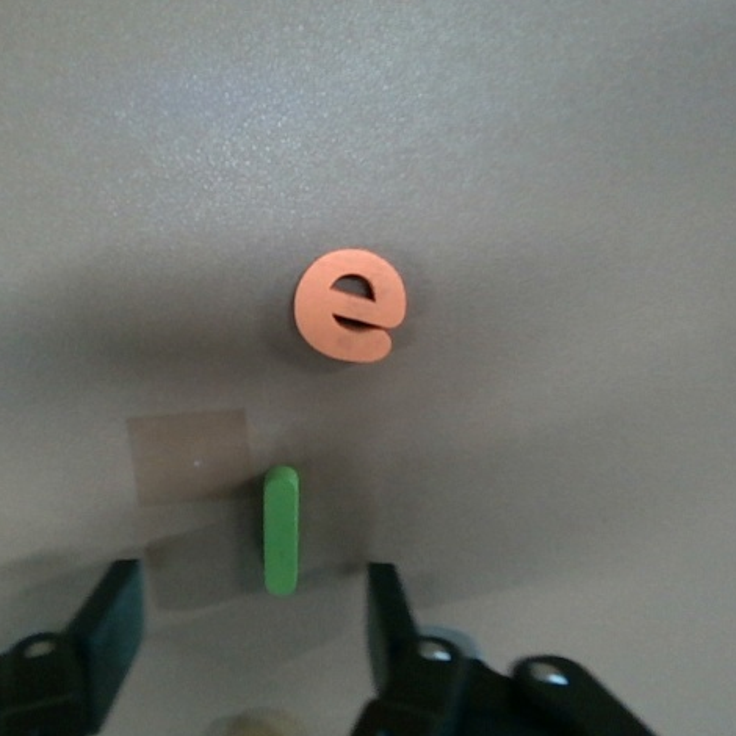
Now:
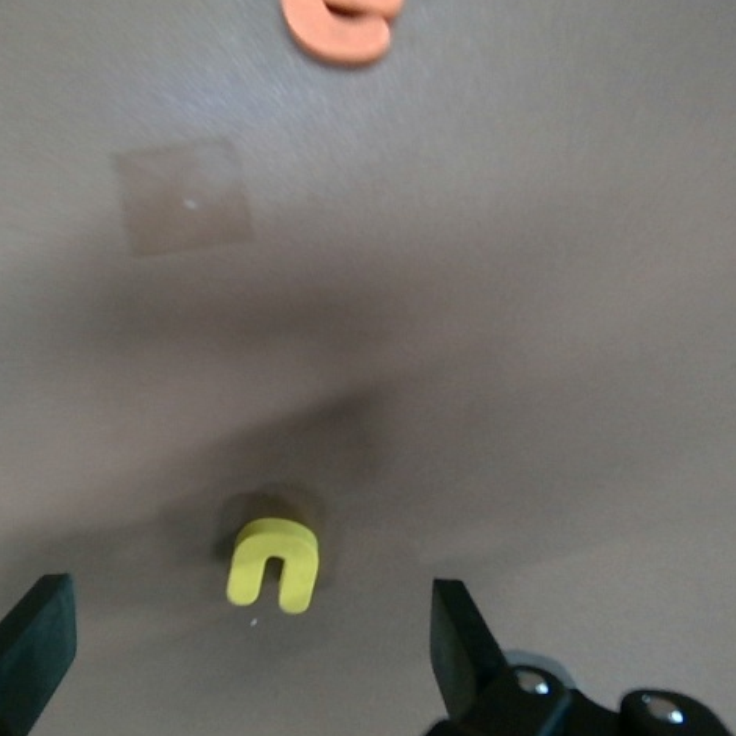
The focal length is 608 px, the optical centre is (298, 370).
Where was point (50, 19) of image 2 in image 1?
[83, 304]
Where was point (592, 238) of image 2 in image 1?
[565, 510]
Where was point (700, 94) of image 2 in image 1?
[662, 397]
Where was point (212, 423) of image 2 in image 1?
[205, 655]
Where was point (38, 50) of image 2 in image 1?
[69, 329]
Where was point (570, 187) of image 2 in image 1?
[547, 467]
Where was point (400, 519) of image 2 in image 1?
out of view
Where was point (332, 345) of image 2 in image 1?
[323, 591]
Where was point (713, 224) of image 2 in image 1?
[673, 503]
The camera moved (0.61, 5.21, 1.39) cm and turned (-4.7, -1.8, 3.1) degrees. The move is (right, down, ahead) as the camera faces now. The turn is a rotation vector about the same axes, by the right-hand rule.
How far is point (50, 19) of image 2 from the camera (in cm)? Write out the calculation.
Same point in image 1: (83, 304)
Lens distortion: small
With the camera's turn undone = (83, 304) rotated by (4.7, 1.8, -3.1) degrees = (97, 265)
Shift in y = 265 − 19 = 246 px
Pixels from centre = 265 − 370 = -105 px
Depth = (focal length × move down − pixels from centre × move ahead) ÷ shift = (608 × 5.21 − (-105) × 1.39) ÷ 246 = (3167.68 − (-145.95)) ÷ 246 = 3313.63 ÷ 246 = 13.5 cm
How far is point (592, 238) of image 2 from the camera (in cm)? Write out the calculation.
Same point in image 1: (565, 510)
Lens distortion: small
With the camera's turn undone = (565, 510) rotated by (4.7, 1.8, -3.1) degrees = (590, 445)
Shift in y = 445 − 238 = 207 px
Pixels from centre = 445 − 370 = 75 px
Depth = (focal length × move down − pixels from centre × move ahead) ÷ shift = (608 × 5.21 − 75 × 1.39) ÷ 207 = (3167.68 − 104.25) ÷ 207 = 3063.43 ÷ 207 = 14.8 cm
